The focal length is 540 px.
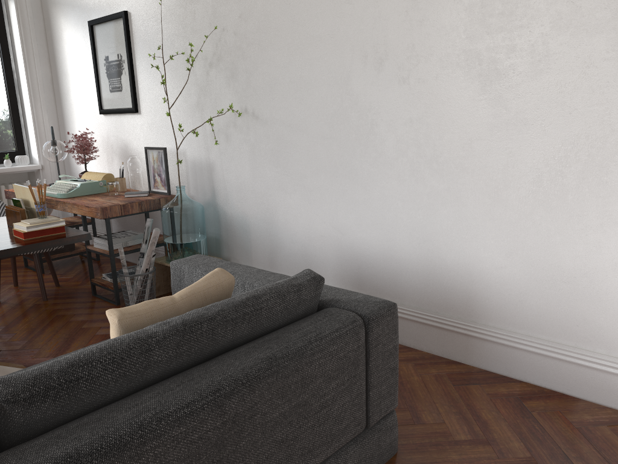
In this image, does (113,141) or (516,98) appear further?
(113,141)

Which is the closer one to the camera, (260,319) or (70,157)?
(260,319)

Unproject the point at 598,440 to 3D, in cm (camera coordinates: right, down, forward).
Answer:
(119, 81, 219)

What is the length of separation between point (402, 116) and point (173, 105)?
83.5 inches

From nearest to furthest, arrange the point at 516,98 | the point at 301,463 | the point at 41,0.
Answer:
the point at 301,463
the point at 516,98
the point at 41,0

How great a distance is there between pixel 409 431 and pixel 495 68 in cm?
169

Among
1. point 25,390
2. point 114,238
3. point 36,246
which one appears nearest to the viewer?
point 25,390

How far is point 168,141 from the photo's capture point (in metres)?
4.38

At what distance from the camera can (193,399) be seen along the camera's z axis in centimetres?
138

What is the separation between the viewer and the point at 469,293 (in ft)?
9.25

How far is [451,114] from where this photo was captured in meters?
2.69

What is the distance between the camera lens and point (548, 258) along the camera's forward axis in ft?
8.24

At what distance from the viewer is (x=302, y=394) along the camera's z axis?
5.46 feet

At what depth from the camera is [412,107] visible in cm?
283

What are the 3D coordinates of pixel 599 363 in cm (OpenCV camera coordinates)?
(132, 54, 243)

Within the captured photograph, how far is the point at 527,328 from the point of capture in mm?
2650

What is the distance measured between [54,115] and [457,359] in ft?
15.8

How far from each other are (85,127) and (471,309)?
4.19m

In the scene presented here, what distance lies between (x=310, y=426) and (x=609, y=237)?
155 cm

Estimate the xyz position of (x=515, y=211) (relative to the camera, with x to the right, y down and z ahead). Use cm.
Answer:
(99, -16, 257)

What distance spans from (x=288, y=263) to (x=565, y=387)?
6.13 ft

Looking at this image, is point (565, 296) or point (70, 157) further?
point (70, 157)

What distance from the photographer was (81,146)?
4.81 m
